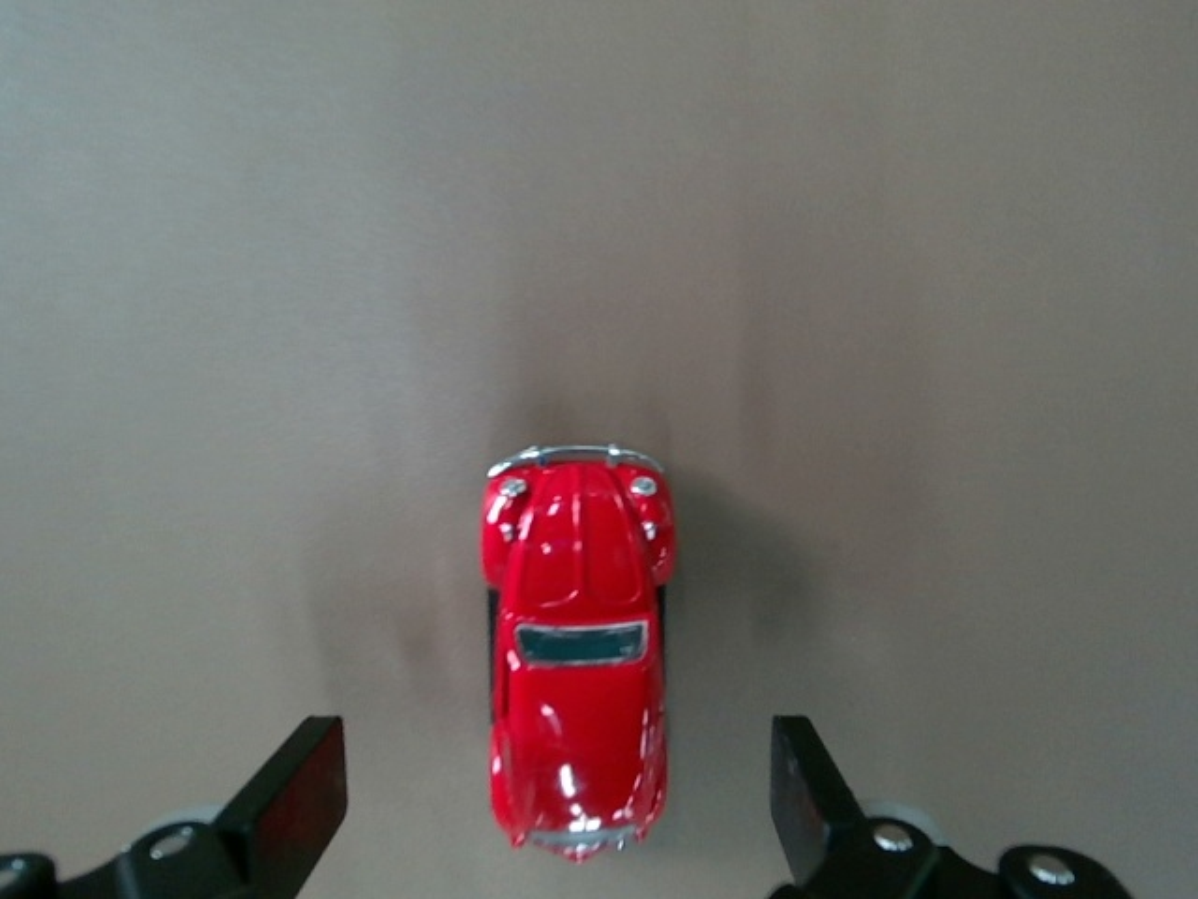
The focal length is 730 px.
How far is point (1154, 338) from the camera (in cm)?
19.0
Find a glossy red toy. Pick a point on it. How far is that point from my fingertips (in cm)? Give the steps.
Where the fingertips would meet: at (559, 732), depth ≈ 16.4 cm
Glossy red toy: at (575, 515), depth ≈ 15.2 cm
Ahead = object depth − fingertip depth = 15.2 − 16.4 = -1.2 cm
Right of the fingertips ≈ 0.4 cm
Down from the fingertips ≈ -5.0 cm
Straight-line distance = √(ahead² + right² + down²) = √((-1.2)² + 0.4² + (-5.0)²) = 5.2 cm
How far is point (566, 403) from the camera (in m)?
0.180
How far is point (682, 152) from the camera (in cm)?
17.4
